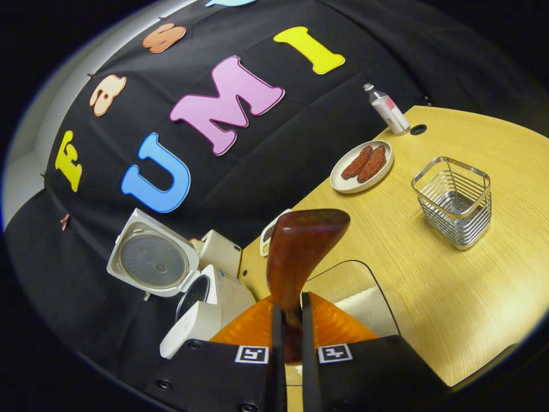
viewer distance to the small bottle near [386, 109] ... 38.5 centimeters
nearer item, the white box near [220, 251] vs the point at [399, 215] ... the point at [399, 215]
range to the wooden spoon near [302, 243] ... 8.5 centimeters
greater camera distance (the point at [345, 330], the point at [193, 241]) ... the point at [193, 241]
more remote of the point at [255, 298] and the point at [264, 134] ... the point at [264, 134]
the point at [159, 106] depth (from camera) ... 57.9 centimeters
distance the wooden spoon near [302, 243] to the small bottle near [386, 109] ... 50.7 centimeters
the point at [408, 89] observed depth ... 52.7 centimeters
